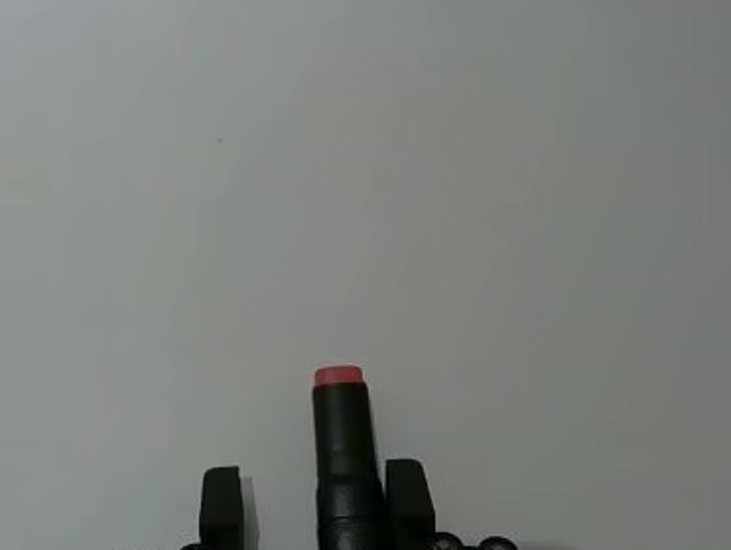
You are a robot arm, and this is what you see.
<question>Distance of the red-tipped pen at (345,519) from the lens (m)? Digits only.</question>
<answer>0.157</answer>
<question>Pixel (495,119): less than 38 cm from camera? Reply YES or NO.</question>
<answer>YES.</answer>
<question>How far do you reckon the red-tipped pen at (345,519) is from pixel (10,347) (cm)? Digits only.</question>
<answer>10.4</answer>
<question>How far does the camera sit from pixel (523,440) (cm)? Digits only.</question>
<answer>19.9</answer>
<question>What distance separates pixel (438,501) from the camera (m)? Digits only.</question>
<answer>0.189</answer>
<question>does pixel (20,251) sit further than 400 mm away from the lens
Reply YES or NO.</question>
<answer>NO.</answer>
